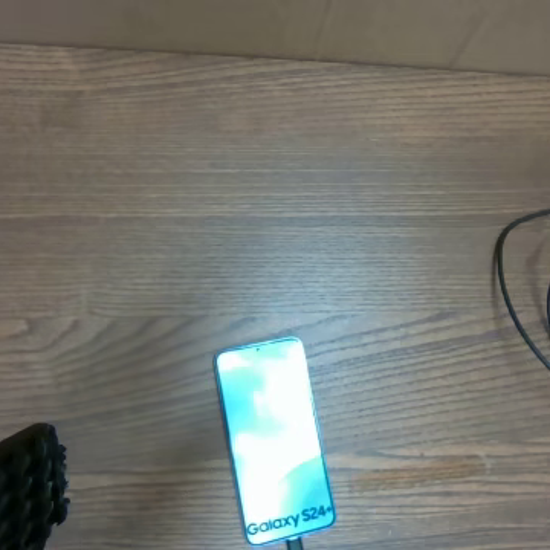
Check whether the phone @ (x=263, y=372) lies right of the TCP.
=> No.
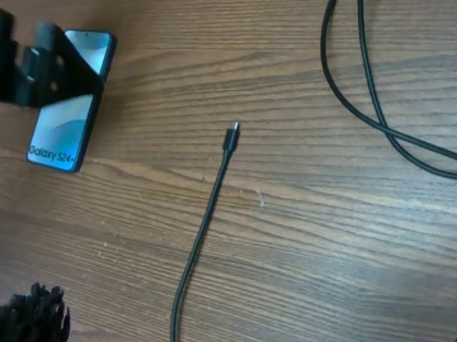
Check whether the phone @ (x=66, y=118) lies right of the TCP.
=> No.
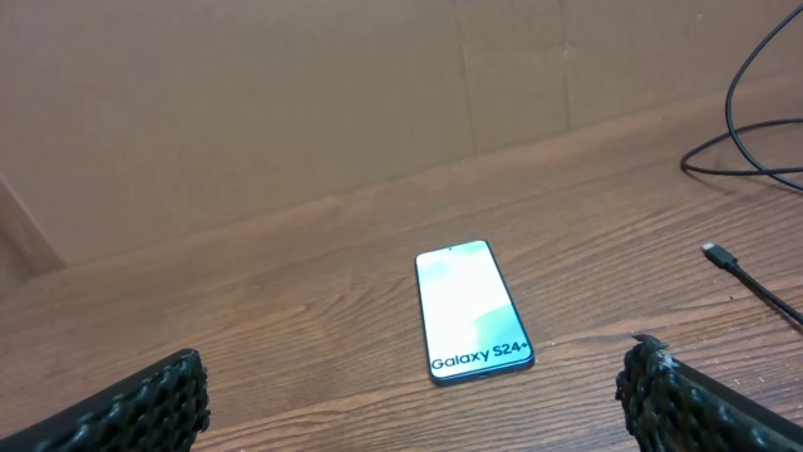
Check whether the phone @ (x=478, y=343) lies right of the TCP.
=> Yes.
